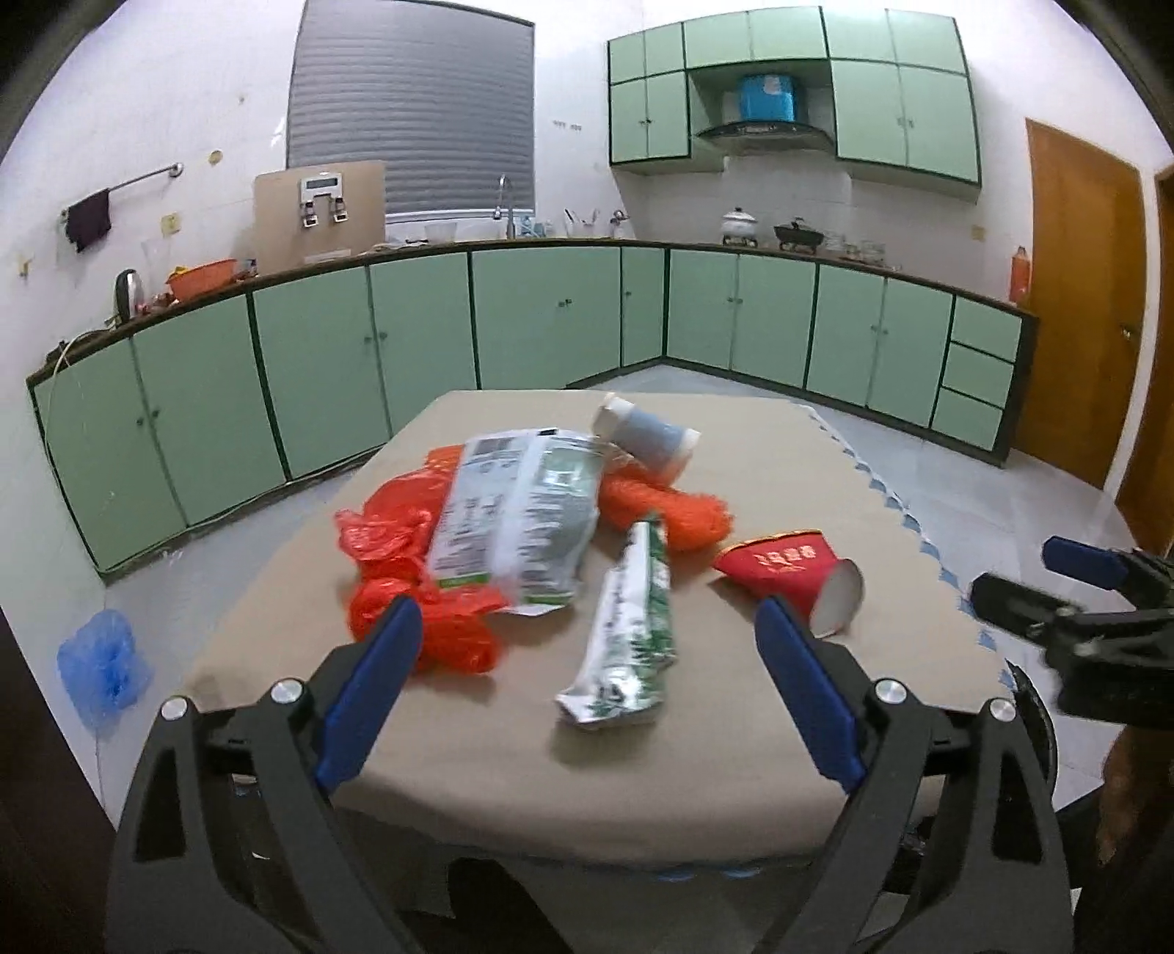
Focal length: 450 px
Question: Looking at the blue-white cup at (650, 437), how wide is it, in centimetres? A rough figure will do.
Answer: Something like 4 centimetres.

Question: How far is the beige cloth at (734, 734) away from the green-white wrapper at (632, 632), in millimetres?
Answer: approx 80 millimetres

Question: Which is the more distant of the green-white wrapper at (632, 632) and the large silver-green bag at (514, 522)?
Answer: The large silver-green bag lies farther out.

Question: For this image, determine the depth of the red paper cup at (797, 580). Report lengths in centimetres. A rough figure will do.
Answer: That's 24 centimetres.

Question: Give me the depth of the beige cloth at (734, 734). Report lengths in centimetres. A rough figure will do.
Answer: The beige cloth at (734, 734) sits about 20 centimetres away.

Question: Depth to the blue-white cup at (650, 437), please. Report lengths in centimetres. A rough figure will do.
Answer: Depth: 32 centimetres.

